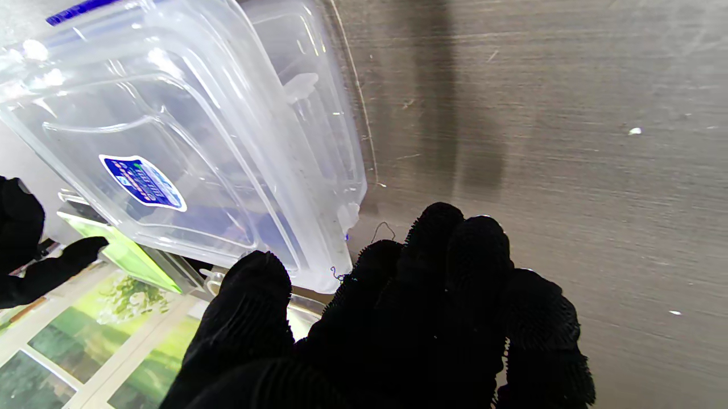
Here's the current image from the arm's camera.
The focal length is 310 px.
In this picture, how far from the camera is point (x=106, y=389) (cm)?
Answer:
Looks like 49.6 cm.
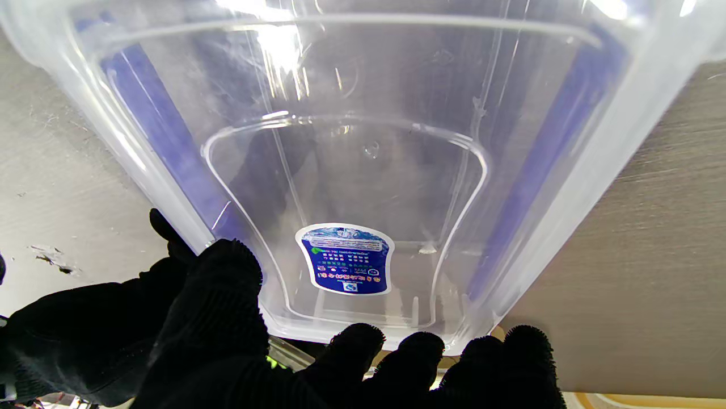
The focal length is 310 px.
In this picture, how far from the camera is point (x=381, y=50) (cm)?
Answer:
Looks like 10.6 cm.
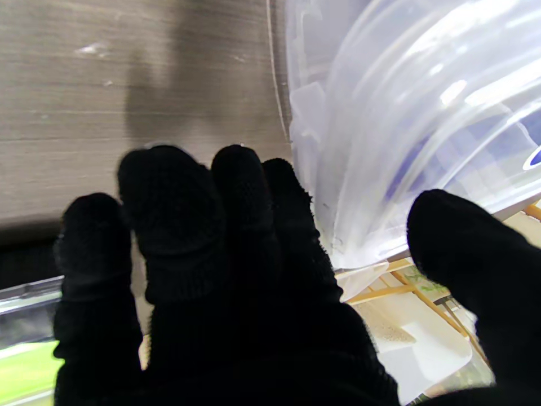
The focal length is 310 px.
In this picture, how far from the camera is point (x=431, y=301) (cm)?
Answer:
Looks like 61.2 cm.
